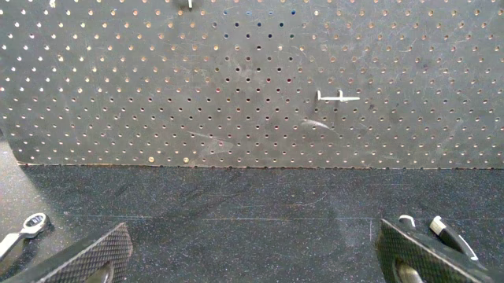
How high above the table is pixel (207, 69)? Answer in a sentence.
Its height is 5.6 inches.
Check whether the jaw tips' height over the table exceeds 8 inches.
no
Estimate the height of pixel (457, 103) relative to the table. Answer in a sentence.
It's 4.0 inches up.
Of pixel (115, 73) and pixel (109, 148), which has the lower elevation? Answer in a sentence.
It's pixel (109, 148).
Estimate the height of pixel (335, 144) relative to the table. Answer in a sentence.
It's 1.6 inches up.
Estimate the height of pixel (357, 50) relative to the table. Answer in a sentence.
It's 6.6 inches up.
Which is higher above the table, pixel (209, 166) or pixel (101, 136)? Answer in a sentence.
Pixel (101, 136) is higher.
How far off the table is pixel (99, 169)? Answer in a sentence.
It's 0.0 inches up.
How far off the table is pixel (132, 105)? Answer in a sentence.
Its height is 3.8 inches.
